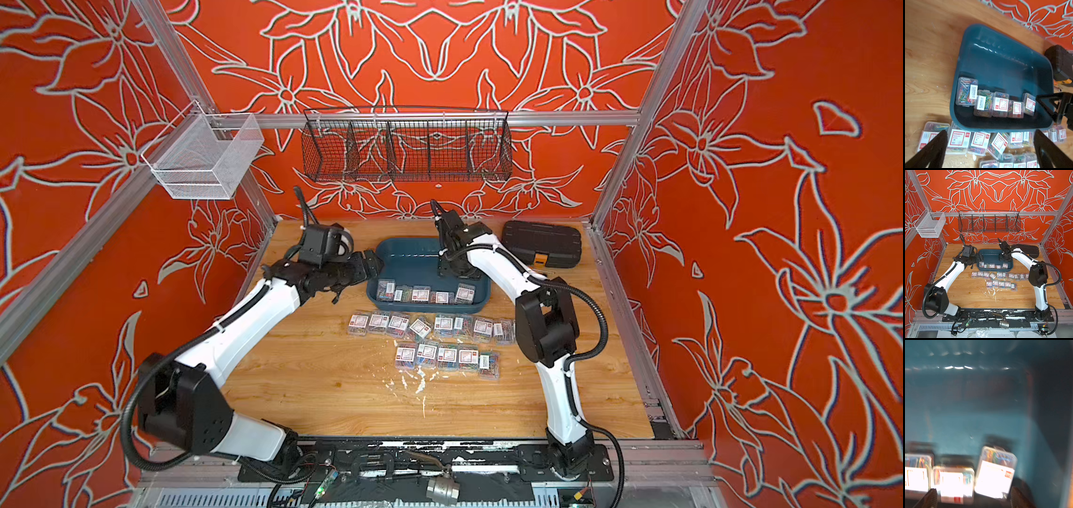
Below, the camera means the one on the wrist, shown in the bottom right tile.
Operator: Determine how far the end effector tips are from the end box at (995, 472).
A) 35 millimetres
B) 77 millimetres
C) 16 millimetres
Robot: B
